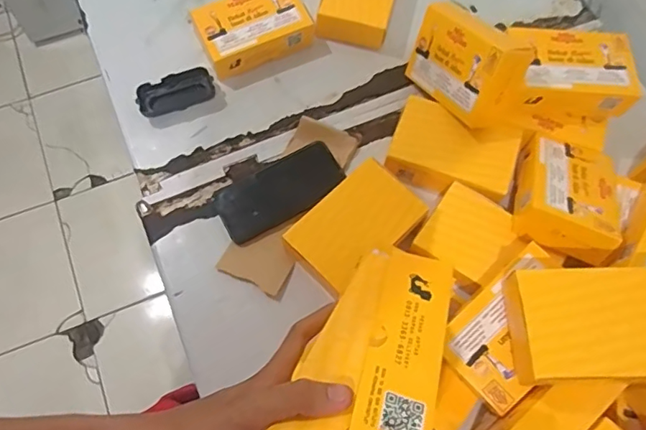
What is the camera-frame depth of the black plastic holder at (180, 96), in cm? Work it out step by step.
Edges: (136, 104), (214, 81)
Physical size across the view ≈ 12.1 cm
Size in pixels = √((214 - 136)² + (104 - 81)²) = 81 px
Focal length ≈ 520 px
Depth = focal length · physical size / size in pixels = 520 · 12.1 / 81 = 77.7 cm
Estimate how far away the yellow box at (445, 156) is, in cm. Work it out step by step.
Edges: (392, 135), (514, 177)
Physical size across the view ≈ 17.3 cm
Size in pixels = √((514 - 392)² + (177 - 135)²) = 129 px
Depth = focal length · physical size / size in pixels = 520 · 17.3 / 129 = 69.7 cm
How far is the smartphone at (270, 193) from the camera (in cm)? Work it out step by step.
Edges: (221, 221), (339, 163)
Physical size across the view ≈ 17.7 cm
Size in pixels = √((339 - 221)² + (221 - 163)²) = 131 px
Depth = focal length · physical size / size in pixels = 520 · 17.7 / 131 = 70.3 cm
